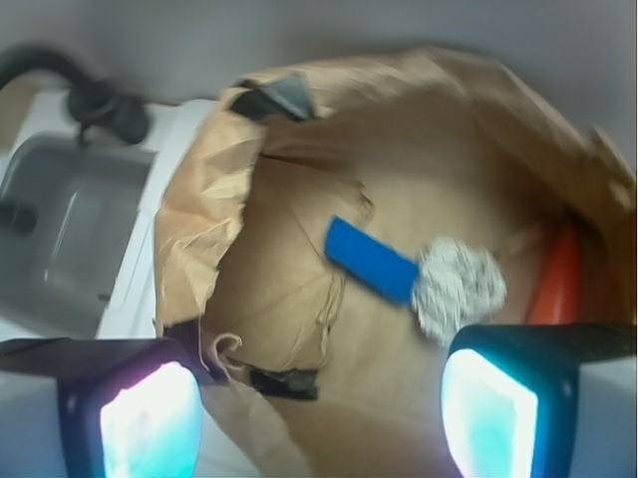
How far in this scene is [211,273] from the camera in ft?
0.438

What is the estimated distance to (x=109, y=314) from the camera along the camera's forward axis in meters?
0.248

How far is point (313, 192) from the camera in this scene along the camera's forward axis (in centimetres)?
25.2

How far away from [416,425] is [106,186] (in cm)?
36.4

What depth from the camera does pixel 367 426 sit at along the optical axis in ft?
0.722

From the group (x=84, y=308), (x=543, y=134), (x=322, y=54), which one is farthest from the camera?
(x=84, y=308)

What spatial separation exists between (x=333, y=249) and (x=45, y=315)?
29.3cm

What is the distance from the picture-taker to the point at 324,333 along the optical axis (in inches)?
8.97

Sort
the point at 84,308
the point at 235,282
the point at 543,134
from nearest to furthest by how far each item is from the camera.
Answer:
the point at 543,134
the point at 235,282
the point at 84,308

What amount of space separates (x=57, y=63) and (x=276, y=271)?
208 millimetres

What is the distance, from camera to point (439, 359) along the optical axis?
0.227m

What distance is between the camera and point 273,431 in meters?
0.112

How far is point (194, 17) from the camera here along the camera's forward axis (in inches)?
7.91

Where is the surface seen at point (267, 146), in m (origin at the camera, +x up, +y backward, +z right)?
(0.073, -0.246, -0.027)

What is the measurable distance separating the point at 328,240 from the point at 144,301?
15.0cm

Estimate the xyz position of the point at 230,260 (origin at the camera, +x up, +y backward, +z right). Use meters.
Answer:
(-0.013, -0.248, -0.055)

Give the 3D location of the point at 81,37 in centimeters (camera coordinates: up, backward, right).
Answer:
(16.2, -23.7, -17.4)

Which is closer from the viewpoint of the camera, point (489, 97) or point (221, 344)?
point (221, 344)

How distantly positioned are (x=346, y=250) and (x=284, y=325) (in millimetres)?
70

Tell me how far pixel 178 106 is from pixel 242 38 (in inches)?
4.26

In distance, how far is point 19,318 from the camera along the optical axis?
0.934ft

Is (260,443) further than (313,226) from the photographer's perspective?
No

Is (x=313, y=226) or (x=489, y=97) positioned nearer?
(x=489, y=97)
